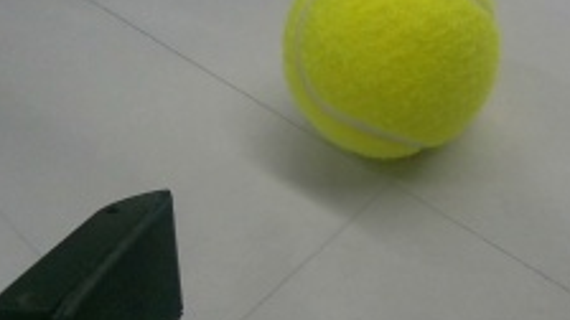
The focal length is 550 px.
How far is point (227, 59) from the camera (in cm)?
23.1
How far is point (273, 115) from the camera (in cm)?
20.7
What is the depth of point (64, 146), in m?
0.203
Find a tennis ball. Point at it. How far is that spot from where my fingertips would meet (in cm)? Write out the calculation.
Where the fingertips would meet: pixel (393, 235), depth: about 11.2 cm
Tennis ball: pixel (390, 31), depth: about 14.3 cm
Forward = object depth - fingertip depth = 14.3 - 11.2 = 3.1 cm
Right of the fingertips: about 0.2 cm
Down from the fingertips: about -5.1 cm
Distance = sqrt(forward^2 + right^2 + down^2) = sqrt(3.1^2 + 0.2^2 + (-5.1)^2) = 6.0 cm
